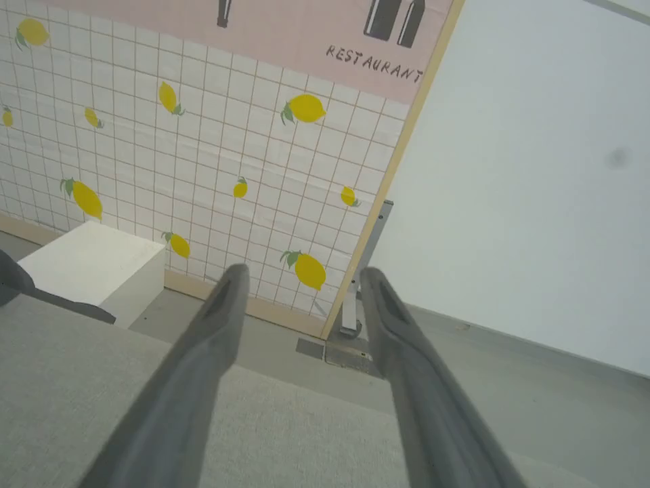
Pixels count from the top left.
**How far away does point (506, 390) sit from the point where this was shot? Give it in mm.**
973 mm.

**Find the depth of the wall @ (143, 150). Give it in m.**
0.717 m.

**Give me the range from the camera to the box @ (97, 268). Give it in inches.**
27.5 in.

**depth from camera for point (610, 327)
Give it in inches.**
40.4 in.

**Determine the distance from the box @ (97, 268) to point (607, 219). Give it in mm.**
1228 mm.

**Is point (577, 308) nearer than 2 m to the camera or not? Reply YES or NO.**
YES.

